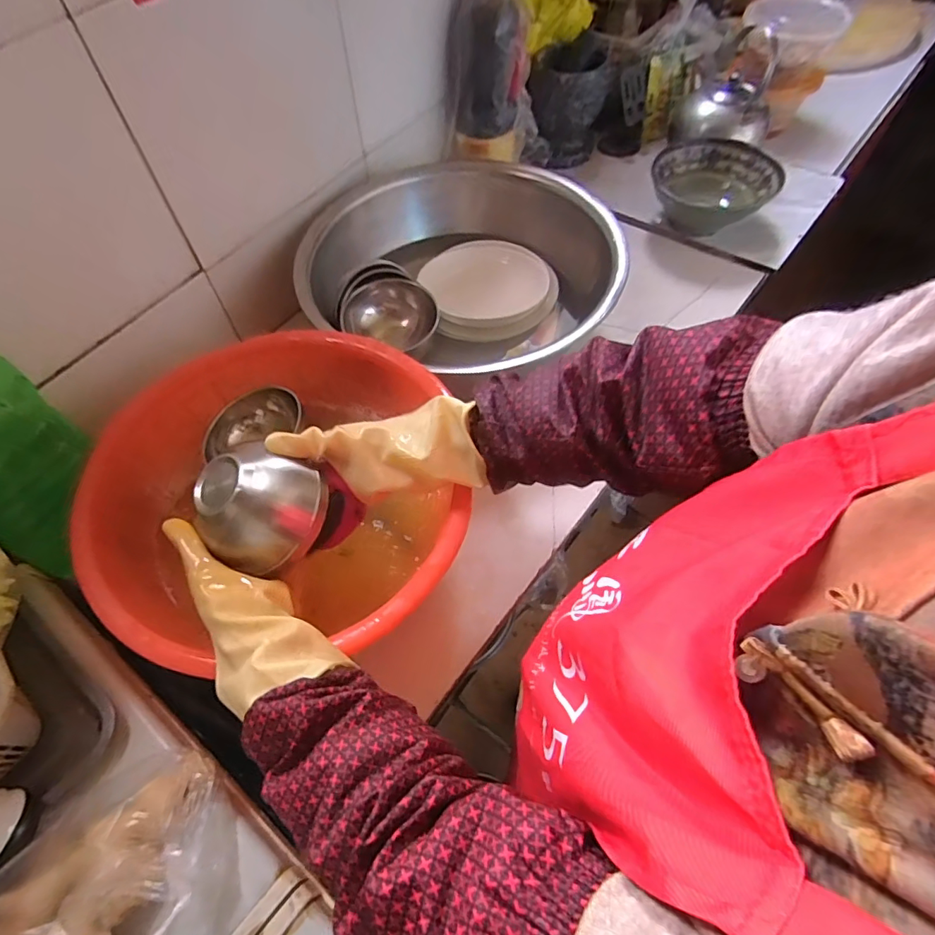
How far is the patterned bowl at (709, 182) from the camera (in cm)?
81.0
